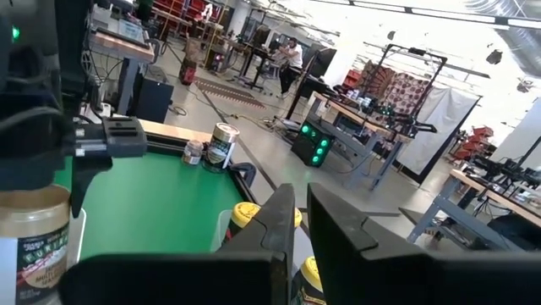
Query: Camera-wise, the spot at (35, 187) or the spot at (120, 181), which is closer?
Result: Pretty sure it's the spot at (35, 187).
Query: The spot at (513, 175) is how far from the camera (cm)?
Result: Estimated at 229.2cm.
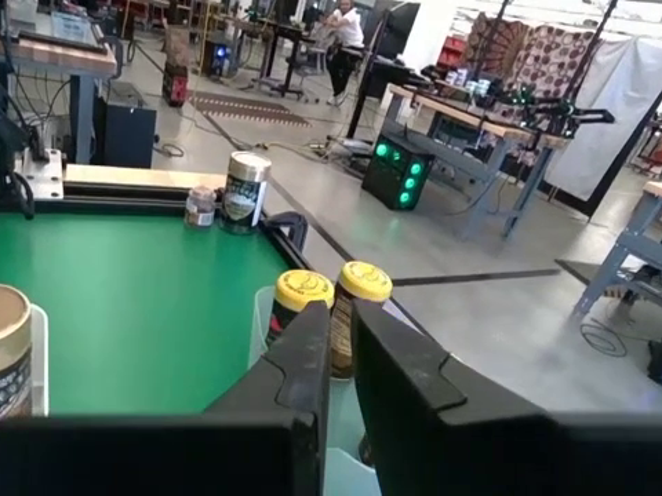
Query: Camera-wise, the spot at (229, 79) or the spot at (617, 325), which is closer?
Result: Pretty sure it's the spot at (617, 325).
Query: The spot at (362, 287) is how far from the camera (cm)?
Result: Estimated at 40.3cm.
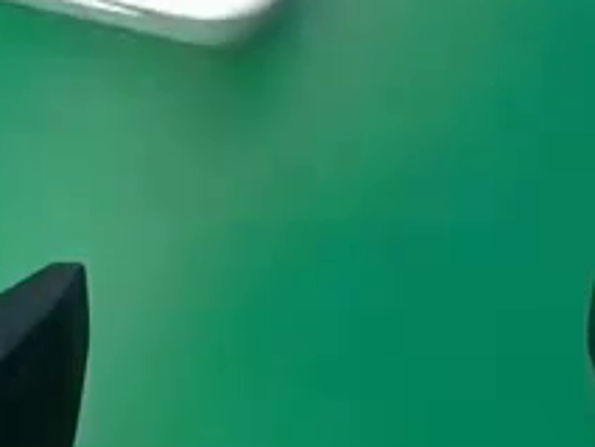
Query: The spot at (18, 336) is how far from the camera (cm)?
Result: Estimated at 8.2cm.
